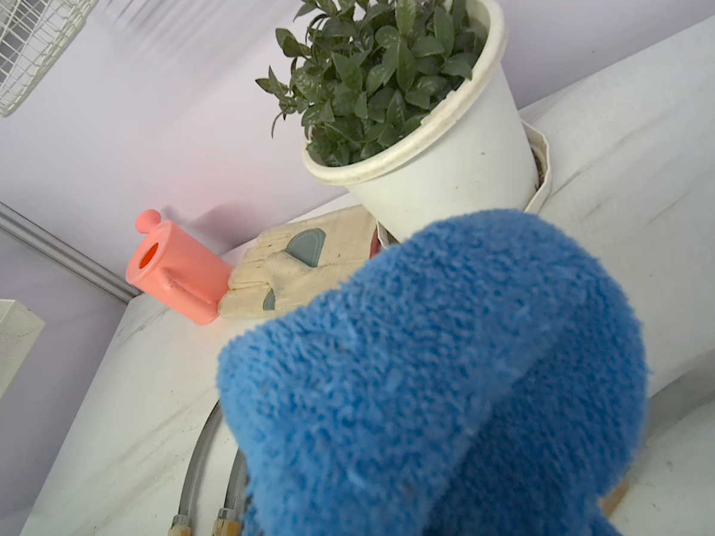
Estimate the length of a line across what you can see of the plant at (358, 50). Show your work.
Physical size ≈ 15.0 cm
Edge pixels: (269, 92), (465, 1)
Size in pixels = √((465 - 269)² + (92 - 1)²) = 216 px
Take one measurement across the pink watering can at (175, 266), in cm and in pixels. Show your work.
Physical size ≈ 12.8 cm
Edge pixels: (140, 245), (223, 295)
Size in pixels = √((223 - 140)² + (295 - 245)²) = 97 px
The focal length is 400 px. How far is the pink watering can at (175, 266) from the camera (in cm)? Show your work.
Depth = focal length · physical size / size in pixels = 400 · 12.8 / 97 = 52.8 cm
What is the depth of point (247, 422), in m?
0.068
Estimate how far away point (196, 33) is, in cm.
43.1
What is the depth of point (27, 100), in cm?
54.0
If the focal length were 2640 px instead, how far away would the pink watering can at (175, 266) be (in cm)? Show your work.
Depth = focal length · physical size / size in pixels = 2640 · 12.8 / 97 = 348.4 cm
